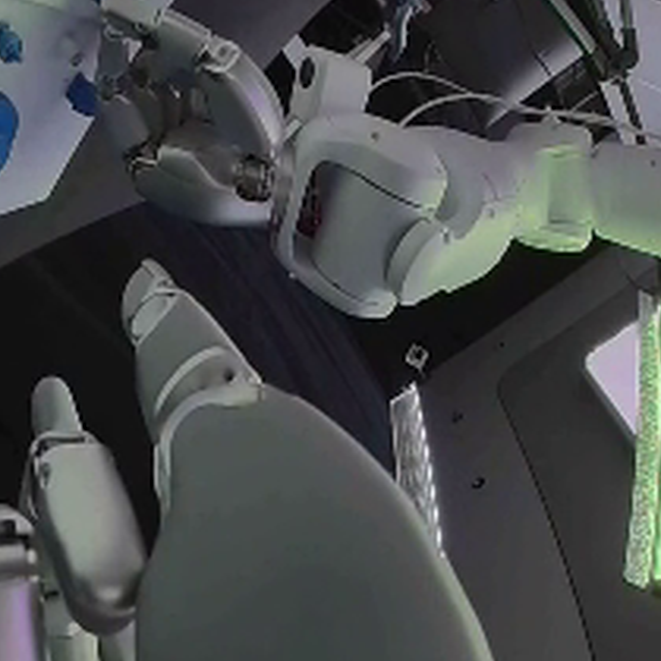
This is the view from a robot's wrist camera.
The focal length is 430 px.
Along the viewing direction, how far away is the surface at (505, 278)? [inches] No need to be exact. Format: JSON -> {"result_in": 124}
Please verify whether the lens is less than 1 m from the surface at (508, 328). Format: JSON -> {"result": false}
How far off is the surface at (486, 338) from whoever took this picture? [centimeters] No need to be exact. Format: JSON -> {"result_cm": 317}
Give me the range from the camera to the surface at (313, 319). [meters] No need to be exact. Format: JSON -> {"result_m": 2.46}
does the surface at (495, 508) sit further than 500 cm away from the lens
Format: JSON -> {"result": false}
